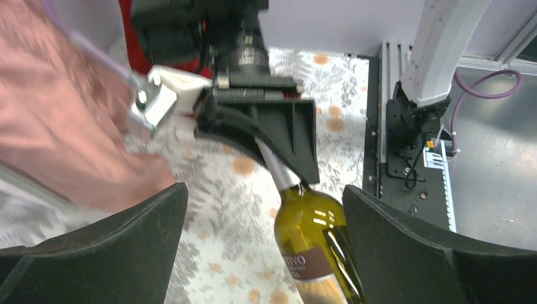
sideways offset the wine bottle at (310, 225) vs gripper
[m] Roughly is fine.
right: 0.04m
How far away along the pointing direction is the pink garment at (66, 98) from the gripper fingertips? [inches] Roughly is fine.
6in
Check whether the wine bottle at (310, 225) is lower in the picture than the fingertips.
yes
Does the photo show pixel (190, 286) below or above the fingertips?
below
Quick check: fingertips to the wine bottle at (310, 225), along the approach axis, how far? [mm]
22mm
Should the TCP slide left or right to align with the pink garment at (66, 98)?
left
